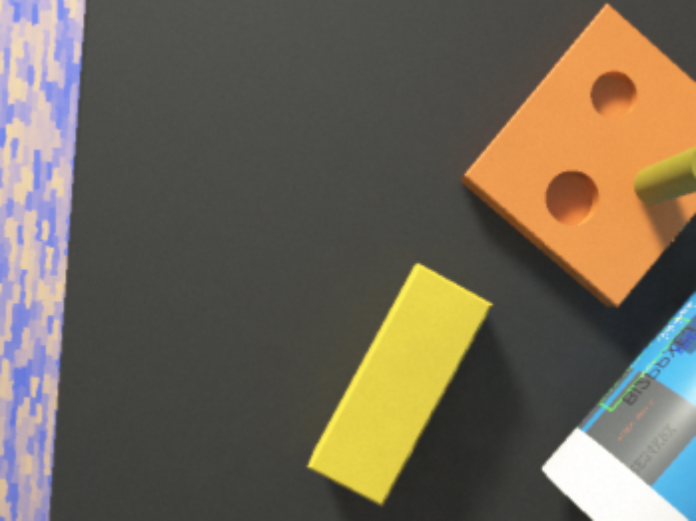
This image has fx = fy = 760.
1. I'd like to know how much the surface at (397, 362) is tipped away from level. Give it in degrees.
0°
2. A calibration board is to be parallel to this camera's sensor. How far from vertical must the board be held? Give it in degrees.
87°
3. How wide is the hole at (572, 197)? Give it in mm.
16 mm
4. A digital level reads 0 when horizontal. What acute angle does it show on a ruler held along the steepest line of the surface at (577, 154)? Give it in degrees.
0°
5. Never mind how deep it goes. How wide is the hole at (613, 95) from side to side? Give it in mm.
14 mm
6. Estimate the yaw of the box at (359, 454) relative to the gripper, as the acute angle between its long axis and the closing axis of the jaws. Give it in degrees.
60°
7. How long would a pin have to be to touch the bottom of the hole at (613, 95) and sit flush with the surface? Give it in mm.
5 mm
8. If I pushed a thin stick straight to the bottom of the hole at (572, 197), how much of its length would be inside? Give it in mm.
7 mm
